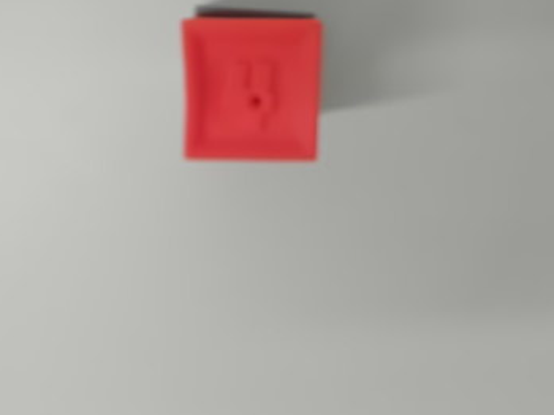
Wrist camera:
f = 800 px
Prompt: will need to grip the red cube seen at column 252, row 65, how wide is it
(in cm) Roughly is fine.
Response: 5 cm

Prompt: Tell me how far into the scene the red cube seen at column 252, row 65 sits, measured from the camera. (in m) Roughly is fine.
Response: 0.31 m

